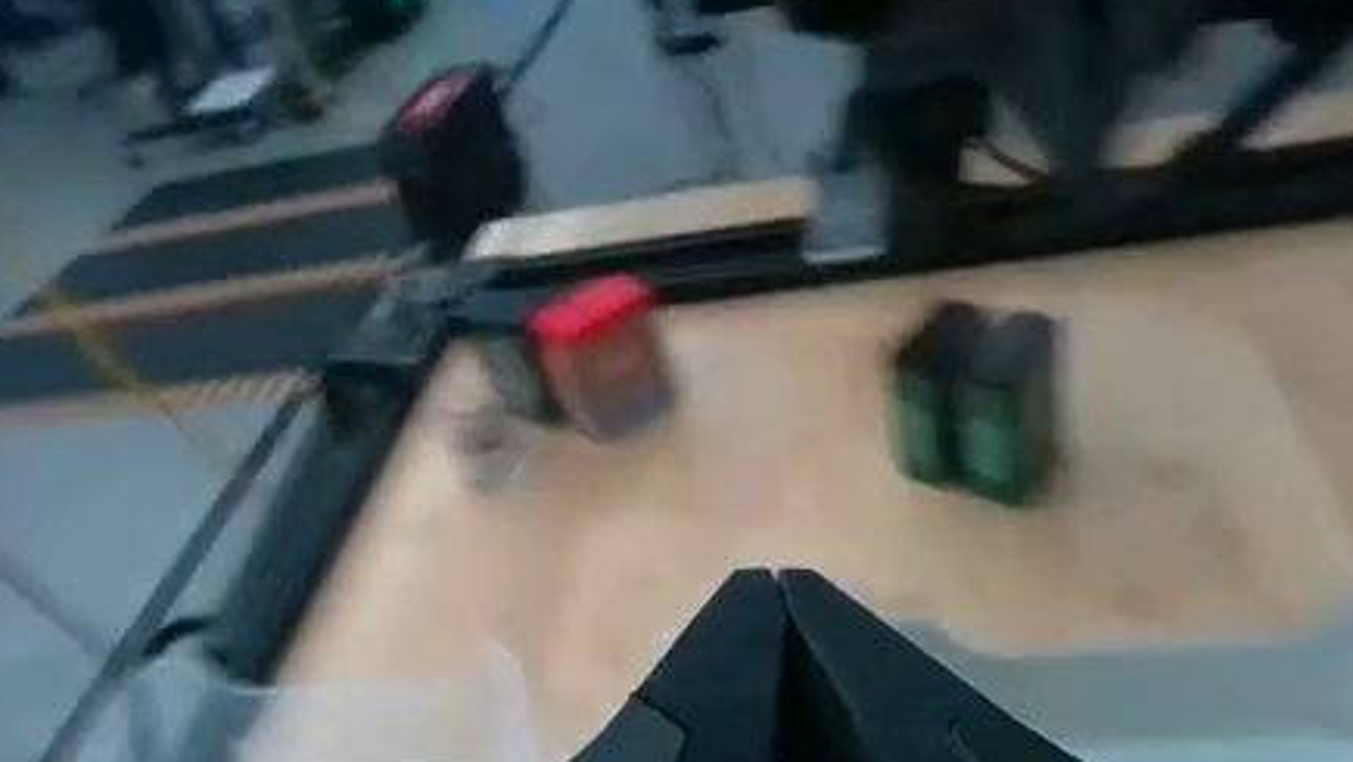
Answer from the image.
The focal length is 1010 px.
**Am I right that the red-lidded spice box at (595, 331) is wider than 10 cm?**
No.

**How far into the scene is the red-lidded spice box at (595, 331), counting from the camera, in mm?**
584 mm.

